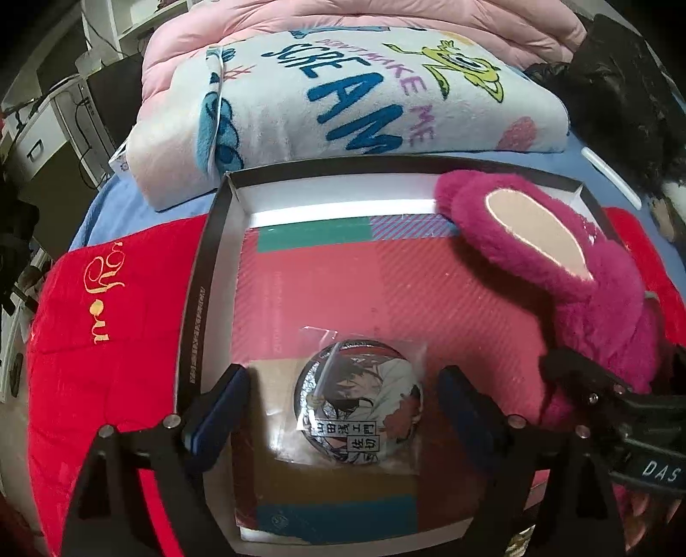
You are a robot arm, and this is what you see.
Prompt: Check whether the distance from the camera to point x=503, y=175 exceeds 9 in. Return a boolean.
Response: False

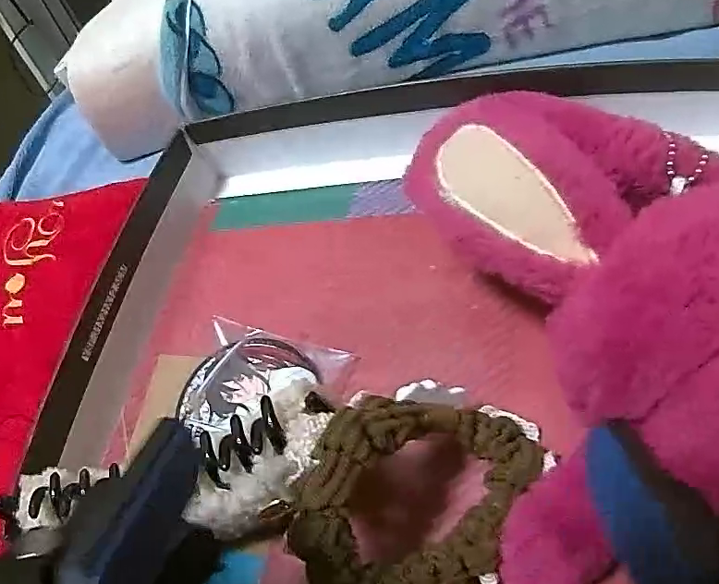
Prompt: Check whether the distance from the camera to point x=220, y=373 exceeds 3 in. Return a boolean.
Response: True

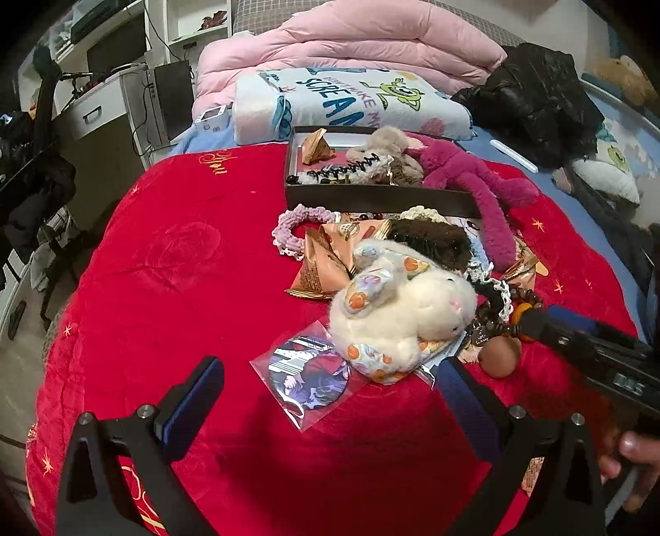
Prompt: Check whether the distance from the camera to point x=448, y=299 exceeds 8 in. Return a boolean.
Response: False

